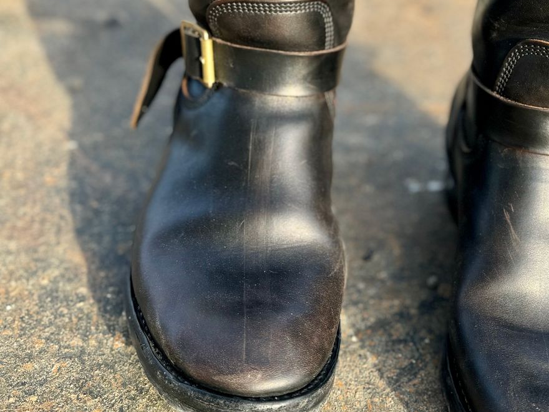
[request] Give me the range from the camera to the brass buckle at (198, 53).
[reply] Around 631 mm.
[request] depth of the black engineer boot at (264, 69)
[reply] Around 620 mm.
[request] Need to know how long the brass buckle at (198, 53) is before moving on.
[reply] Around 36 mm.
